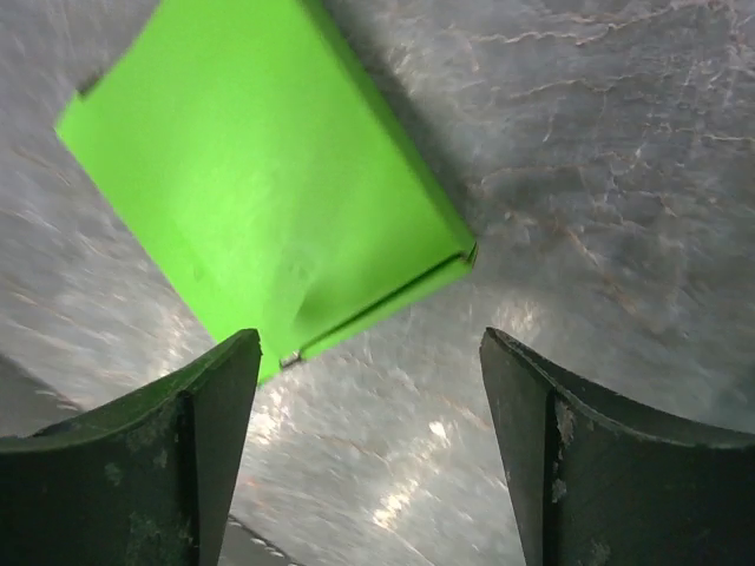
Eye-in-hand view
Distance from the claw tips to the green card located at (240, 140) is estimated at 8.0 cm.
